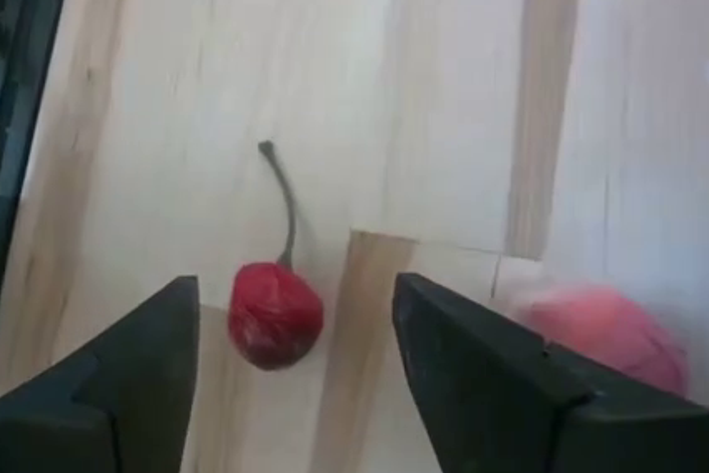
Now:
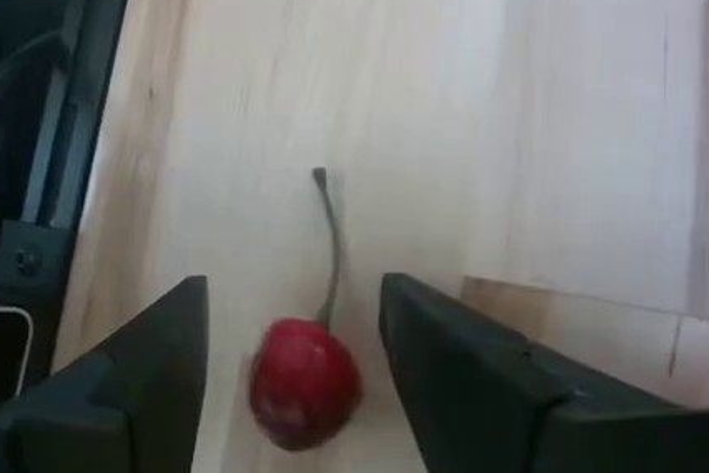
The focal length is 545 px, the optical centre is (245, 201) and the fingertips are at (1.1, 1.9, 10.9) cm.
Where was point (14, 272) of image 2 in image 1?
out of view
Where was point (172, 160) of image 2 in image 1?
[109, 137]
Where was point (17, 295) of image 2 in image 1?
out of view
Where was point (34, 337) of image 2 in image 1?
out of view
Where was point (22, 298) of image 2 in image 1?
out of view
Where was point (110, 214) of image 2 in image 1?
[51, 184]
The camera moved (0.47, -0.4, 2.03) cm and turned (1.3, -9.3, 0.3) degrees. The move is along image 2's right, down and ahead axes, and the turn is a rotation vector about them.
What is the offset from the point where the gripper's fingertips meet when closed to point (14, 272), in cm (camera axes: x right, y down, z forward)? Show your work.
In image 1: out of view, so can't triangulate
Depth by eye ~ 12.6 cm
Right of the camera = (x - centre x) * depth / focal length = (14 - 245) * 12.6 / 545 = -5.3 cm
Down from the camera = (y - centre y) * depth / focal length = (272 - 201) * 12.6 / 545 = 1.6 cm
Offset = (right, down, depth) - fingertips = (-5.3, 1.6, 12.6) - (1.1, 1.9, 10.9) = (-6.4, -0.3, 1.7) cm
If I closed now, would that point be between the fingertips? no
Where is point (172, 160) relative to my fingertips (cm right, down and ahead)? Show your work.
In image 1: (109, 137)
Lens distortion: small
Corrected for the turn = (109, 137) rotated by (-1.3, 9.3, -0.3) degrees = (200, 152)
Parallax in x = 200 - 172 = 28 px
Pixels from centre = 200 - 245 = -45 px
Depth = (focal length * move right - pixels from centre * move ahead) / parallax = (545 * 0.47 - (-45) * 2.03) / 28 = (256.15 - (-91.35)) / 28 = 347.5 / 28 = 12.4 cm
Right of the camera = (x - centre x) * depth / focal length = (172 - 245) * 12.4 / 545 = -1.7 cm
Down from the camera = (y - centre y) * depth / focal length = (160 - 201) * 12.4 / 545 = -0.9 cm
Offset = (right, down, depth) - fingertips = (-1.7, -0.9, 12.4) - (1.1, 1.9, 10.9) = (-2.8, -2.8, 1.5) cm
If I closed now, would that point be between the fingertips? no
